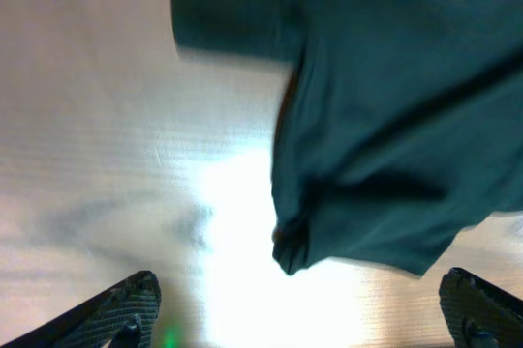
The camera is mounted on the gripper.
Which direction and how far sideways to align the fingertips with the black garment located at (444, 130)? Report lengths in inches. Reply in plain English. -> Compared with the fingertips, the black garment located at (444, 130) sits off to the side by 4.5 in right.
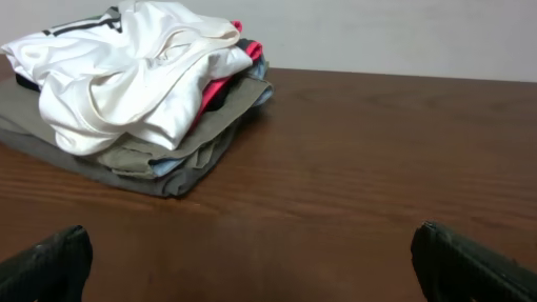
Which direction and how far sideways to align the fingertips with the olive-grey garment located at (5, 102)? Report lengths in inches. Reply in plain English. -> Compared with the fingertips, the olive-grey garment located at (5, 102) sits off to the side by 10.4 in left.
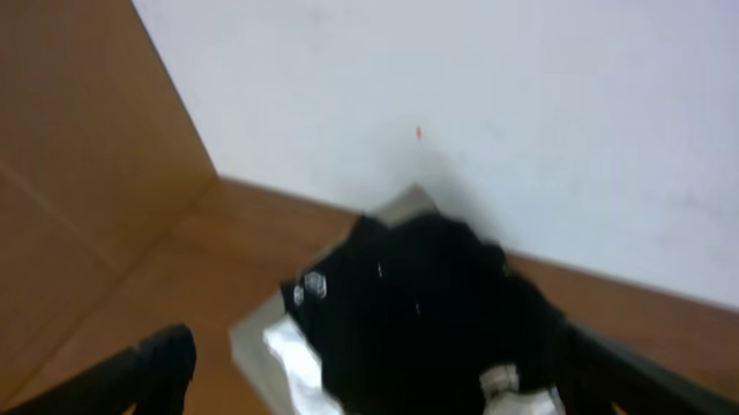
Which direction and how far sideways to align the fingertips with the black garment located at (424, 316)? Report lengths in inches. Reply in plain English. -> Compared with the fingertips, the black garment located at (424, 316) sits off to the side by 1.7 in right.
